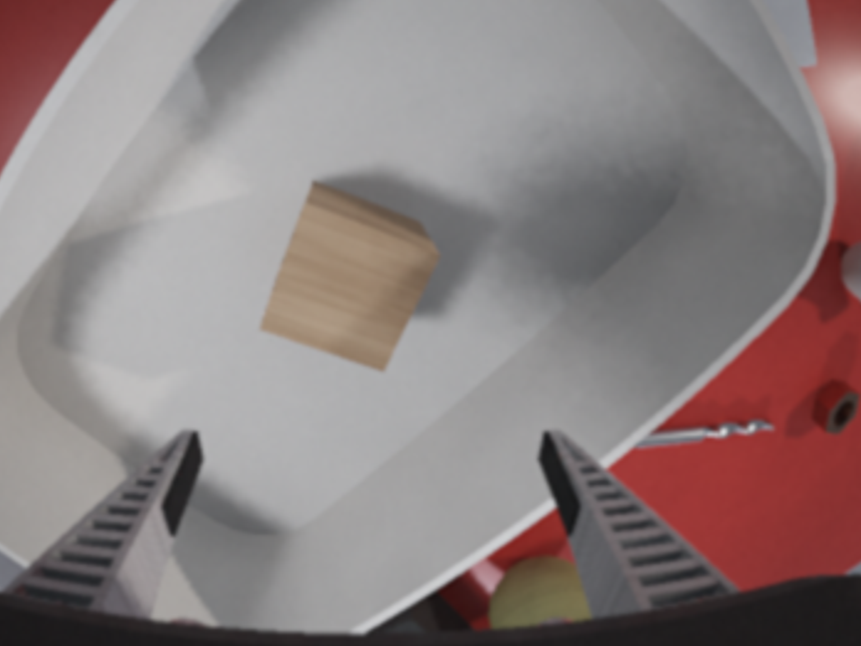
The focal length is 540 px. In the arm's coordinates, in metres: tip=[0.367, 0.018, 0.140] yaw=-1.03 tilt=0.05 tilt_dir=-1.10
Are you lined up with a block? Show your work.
Block: pixel (350, 278)
Spot straight below the gripper: (358, 299)
Offset right in the image ≈ -0.003 m
Offset up in the image ≈ 0.007 m
Image right, in the arm's axes = (cos(yaw), sin(yaw)) = (cos(-1.03), sin(-1.03)) = (0.515, -0.857)
Image up, in the arm's axes = (-sin(yaw), cos(yaw)) = (0.857, 0.515)
Move = offset right · image right + offset up · image up = -0.003 · (0.515, -0.857) + 0.007 · (0.857, 0.515) = (0.004, 0.006) m
Goal = tip + move = (0.367, 0.018) + (0.004, 0.006) = (0.371, 0.024) m
Distance to move = √(0.004² + 0.006²) = 0.007 m
Lined up (within 0.02 m)? 0.007 < 0.02, so yes
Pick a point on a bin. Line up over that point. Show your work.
Bin: pixel (426, 95)
Spot straight below the gripper: (358, 299)
Offset right in the image ≈ 0.027 m
Offset up in the image ≈ 0.065 m
Image right, in the arm's axes = (cos(yaw), sin(yaw)) = (cos(-1.03), sin(-1.03)) = (0.515, -0.857)
Image up, in the arm's axes = (-sin(yaw), cos(yaw)) = (0.857, 0.515)
Move = offset right · image right + offset up · image up = 0.027 · (0.515, -0.857) + 0.065 · (0.857, 0.515) = (0.070, 0.010) m
Goal = tip + move = (0.367, 0.018) + (0.070, 0.010) = (0.437, 0.028) m
Distance to move = √(0.070² + 0.010²) = 0.071 m
Lined up before moving (within 0.02 m)? 0.071 ≥ 0.02, so no
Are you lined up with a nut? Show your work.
Nut: pixel (830, 402)
Spot straight below the gripper: (358, 299)
Offset right in the image ≈ 0.302 m
Offset up in the image ≈ -0.081 m
Image right, in the arm's axes = (cos(yaw), sin(yaw)) = (cos(-1.03), sin(-1.03)) = (0.515, -0.857)
Image up, in the arm's axes = (-sin(yaw), cos(yaw)) = (0.857, 0.515)
Move = offset right · image right + offset up · image up = 0.302 · (0.515, -0.857) + (-0.081) · (0.857, 0.515) = (0.086, -0.301) m
Goal = tip + move = (0.367, 0.018) + (0.086, -0.301) = (0.453, -0.283) m
Distance to move = √(0.086² + (-0.301)²) = 0.313 m
Lined up (within 0.02 m)? 0.313 ≥ 0.02, so no
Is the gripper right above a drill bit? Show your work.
Drill bit: pixel (701, 429)
Spot straight below the gripper: (358, 299)
Offset right in the image ≈ 0.194 m
Offset up in the image ≈ -0.096 m
Image right, in the arm's axes = (cos(yaw), sin(yaw)) = (cos(-1.03), sin(-1.03)) = (0.515, -0.857)
Image up, in the arm's axes = (-sin(yaw), cos(yaw)) = (0.857, 0.515)
Move = offset right · image right + offset up · image up = 0.194 · (0.515, -0.857) + (-0.096) · (0.857, 0.515) = (0.018, -0.216) m
Goal = tip + move = (0.367, 0.018) + (0.018, -0.216) = (0.385, -0.198) m
Distance to move = √(0.018² + (-0.216)²) = 0.217 m
Lined up (within 0.02 m)? 0.217 ≥ 0.02, so no
